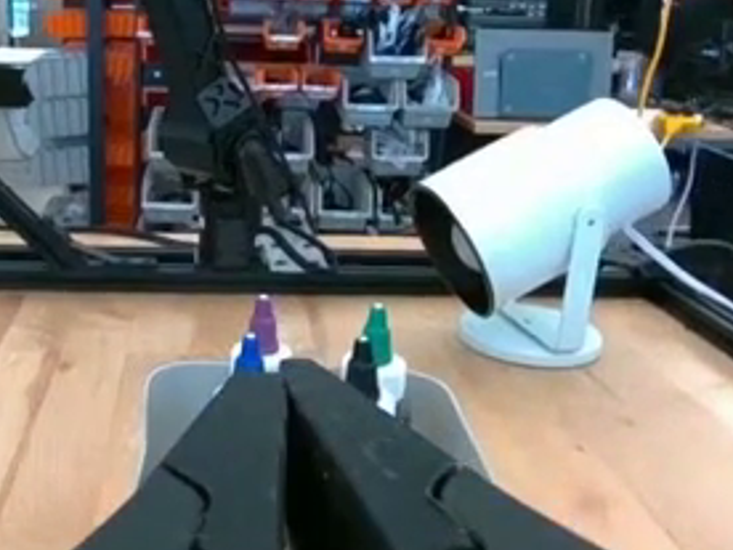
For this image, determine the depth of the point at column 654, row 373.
about 0.659 metres
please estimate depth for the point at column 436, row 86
about 2.303 metres
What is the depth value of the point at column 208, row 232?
about 0.742 metres
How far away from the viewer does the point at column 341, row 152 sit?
about 2.406 metres
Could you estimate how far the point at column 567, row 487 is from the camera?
about 0.499 metres
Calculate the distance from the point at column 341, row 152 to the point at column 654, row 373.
about 1.814 metres
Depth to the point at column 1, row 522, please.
about 0.404 metres
